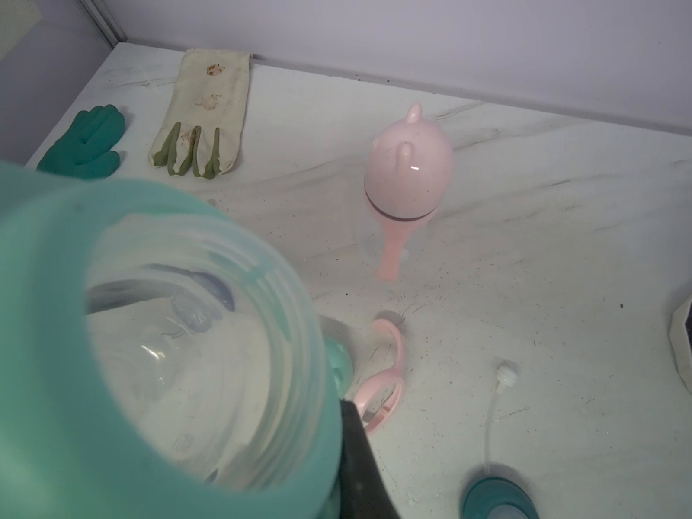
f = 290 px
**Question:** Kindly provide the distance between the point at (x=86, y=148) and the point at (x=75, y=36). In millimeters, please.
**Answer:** About 258 millimeters, straight-line.

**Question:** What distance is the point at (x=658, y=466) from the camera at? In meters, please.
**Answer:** The point at (x=658, y=466) sits about 0.302 meters away.

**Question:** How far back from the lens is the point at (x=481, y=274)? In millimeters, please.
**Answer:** Looks like 367 millimeters.

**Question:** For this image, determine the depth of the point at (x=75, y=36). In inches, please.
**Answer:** About 19.5 inches.

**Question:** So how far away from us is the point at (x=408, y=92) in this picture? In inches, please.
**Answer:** The camera is 18.5 inches from the point at (x=408, y=92).

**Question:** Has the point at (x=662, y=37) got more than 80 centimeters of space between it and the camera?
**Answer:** No

